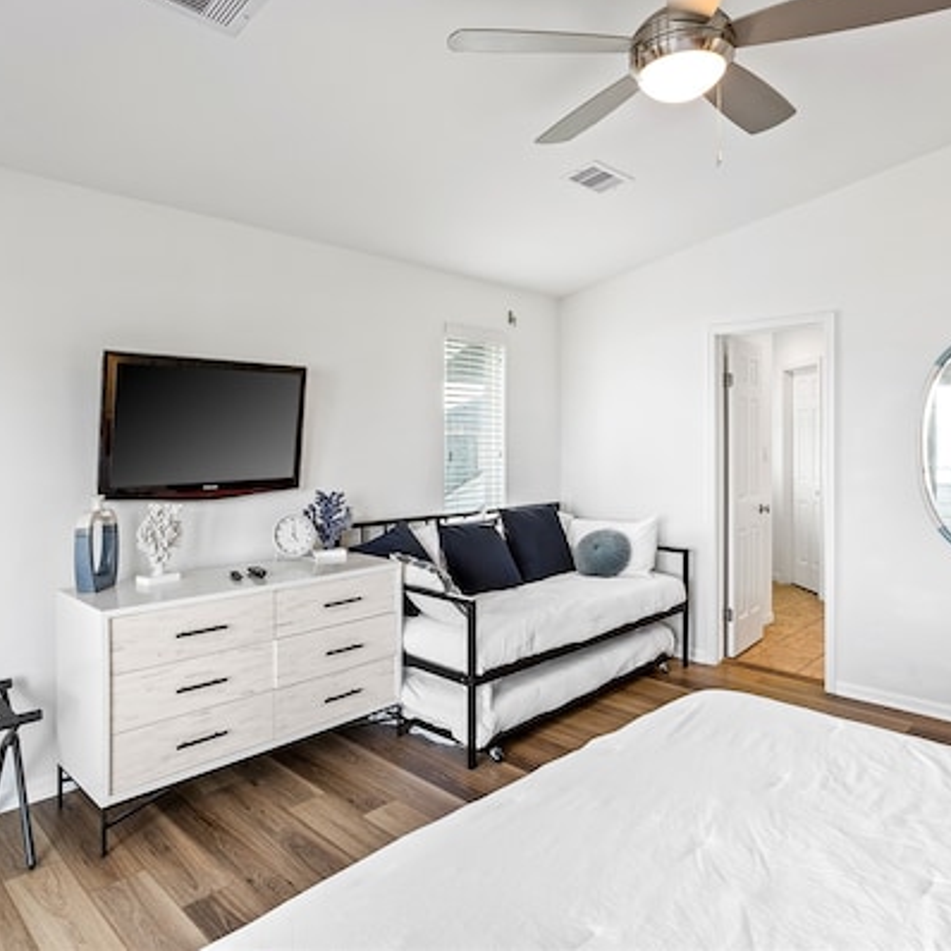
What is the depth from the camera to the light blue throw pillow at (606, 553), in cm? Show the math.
Edge pixels: (573, 553), (631, 553)
True size across the view ~ 35.8 cm
Size in the image = 631 - 573 = 58 px
Focal length ~ 710 px
Depth = focal length * true size / size in the image = 710 * 35.8 / 58 = 438.2 cm
